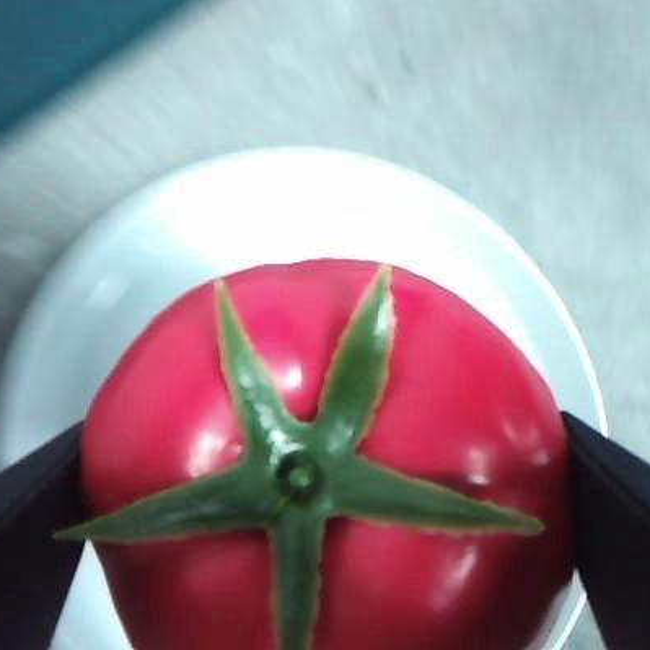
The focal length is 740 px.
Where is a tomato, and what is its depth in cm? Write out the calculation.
Position in the image: (325, 453)
Opposite edges: (82, 454), (566, 454)
Apparent span = 566 − 82 = 484 px
Actual span ≈ 7.3 cm
Depth = focal length × actual span ÷ apparent span = 740 × 7.3 ÷ 484 = 11.2 cm
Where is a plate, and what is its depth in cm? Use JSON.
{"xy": [248, 209], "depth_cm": 26.2}
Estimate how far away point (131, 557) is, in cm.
10.7
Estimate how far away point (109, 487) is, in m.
0.108
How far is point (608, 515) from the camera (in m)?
0.099
